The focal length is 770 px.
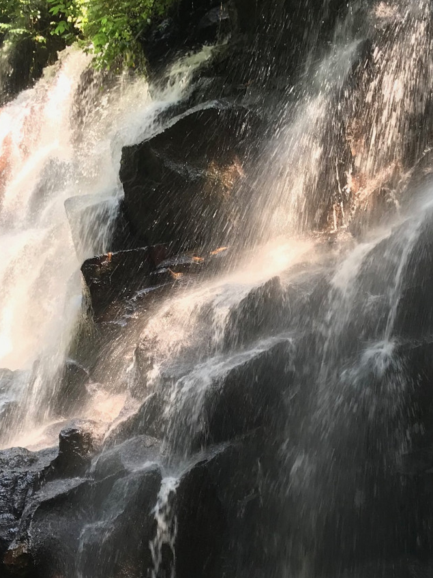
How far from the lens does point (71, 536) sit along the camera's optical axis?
7482 millimetres

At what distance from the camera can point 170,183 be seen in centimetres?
1198

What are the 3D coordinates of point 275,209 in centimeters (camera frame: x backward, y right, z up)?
(-1166, 88, 116)

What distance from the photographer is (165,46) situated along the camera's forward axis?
1565cm

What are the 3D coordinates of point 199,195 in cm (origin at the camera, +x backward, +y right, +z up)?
(-1191, -26, 140)

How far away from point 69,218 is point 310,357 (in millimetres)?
6924

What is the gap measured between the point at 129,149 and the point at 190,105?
6.36 ft

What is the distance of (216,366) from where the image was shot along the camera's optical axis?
8520 millimetres

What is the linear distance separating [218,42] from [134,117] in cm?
237

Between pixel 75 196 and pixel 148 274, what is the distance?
14.2 feet

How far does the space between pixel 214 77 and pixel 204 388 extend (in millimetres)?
7430

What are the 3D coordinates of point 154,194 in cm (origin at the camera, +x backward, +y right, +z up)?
(-1209, -95, 143)

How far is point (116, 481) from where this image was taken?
7880 millimetres

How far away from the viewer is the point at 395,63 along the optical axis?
11540 millimetres

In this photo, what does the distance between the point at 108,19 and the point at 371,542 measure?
11132 mm

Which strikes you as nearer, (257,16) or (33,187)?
(257,16)

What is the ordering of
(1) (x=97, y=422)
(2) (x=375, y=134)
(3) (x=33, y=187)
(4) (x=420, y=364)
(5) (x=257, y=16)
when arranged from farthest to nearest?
1. (3) (x=33, y=187)
2. (5) (x=257, y=16)
3. (2) (x=375, y=134)
4. (1) (x=97, y=422)
5. (4) (x=420, y=364)

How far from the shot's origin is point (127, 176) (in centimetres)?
1242

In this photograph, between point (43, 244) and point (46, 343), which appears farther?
point (43, 244)

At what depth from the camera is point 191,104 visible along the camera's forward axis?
1385 cm

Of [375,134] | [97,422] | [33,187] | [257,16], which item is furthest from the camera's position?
[33,187]

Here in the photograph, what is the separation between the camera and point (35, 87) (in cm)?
2003

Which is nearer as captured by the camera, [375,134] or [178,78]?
[375,134]
